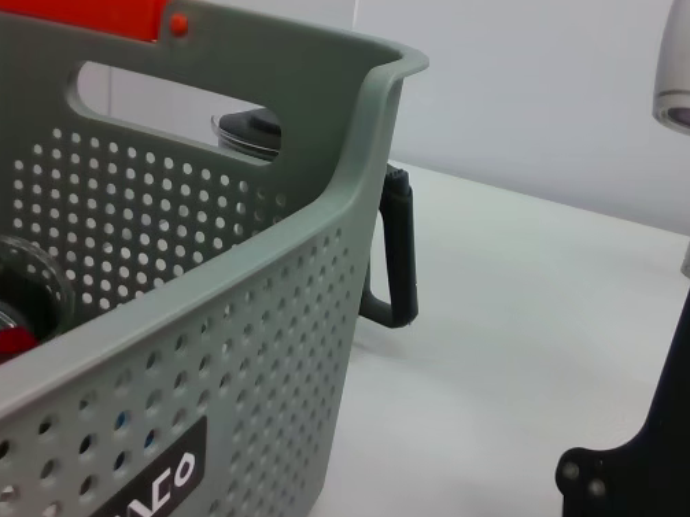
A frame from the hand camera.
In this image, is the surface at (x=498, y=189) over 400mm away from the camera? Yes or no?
yes

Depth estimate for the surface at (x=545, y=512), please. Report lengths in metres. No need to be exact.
0.38m.

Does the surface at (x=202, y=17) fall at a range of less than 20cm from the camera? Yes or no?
no

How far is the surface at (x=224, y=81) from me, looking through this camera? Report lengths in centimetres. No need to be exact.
About 36cm.

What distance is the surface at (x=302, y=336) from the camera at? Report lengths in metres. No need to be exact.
Looks like 0.27m.

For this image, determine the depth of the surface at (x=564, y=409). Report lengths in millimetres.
Roughly 468mm.

